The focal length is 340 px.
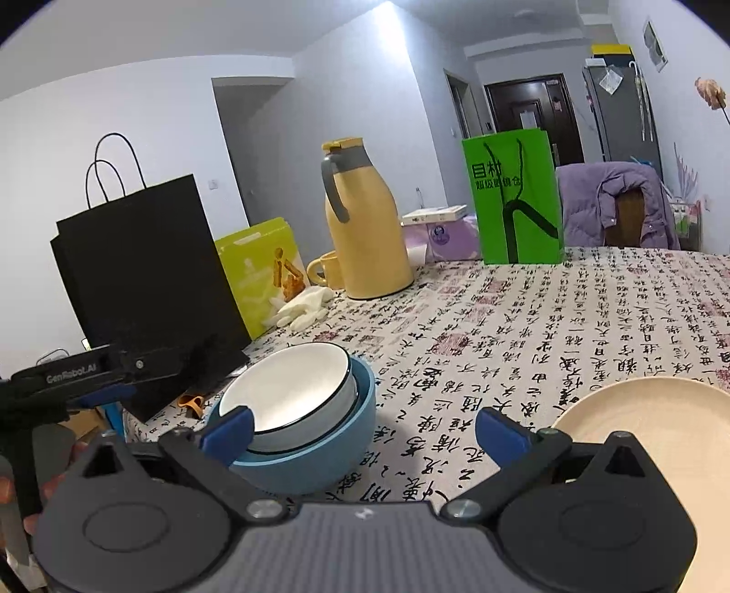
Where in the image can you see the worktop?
(569, 314)

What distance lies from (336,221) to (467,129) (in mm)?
3833

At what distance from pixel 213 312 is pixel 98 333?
0.214m

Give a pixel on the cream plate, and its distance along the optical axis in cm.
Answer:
[647,425], 18.6 cm

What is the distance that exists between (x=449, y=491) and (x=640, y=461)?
19.1cm

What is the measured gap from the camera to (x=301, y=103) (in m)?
3.082

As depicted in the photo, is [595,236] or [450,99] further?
[450,99]

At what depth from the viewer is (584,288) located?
0.475 metres

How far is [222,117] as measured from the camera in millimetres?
3535

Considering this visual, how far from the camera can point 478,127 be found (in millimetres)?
3656

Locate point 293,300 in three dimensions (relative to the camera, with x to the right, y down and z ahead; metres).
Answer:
(-0.150, -0.060, 0.690)

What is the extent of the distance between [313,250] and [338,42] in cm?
245.7

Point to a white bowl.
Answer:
(292, 387)

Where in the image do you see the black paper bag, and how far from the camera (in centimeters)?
[142, 278], 43.6 centimeters

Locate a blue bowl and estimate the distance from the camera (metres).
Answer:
(319, 452), 0.215 metres

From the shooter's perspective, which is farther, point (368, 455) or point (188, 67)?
point (188, 67)

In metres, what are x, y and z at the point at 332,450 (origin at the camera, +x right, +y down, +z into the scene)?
(-0.022, 0.082, 0.221)

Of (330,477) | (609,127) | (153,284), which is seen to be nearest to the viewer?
(330,477)

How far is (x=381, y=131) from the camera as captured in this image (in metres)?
2.807

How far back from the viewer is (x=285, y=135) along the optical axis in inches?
134.09

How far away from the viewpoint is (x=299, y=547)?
4.8 cm

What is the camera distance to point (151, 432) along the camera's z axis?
0.407m
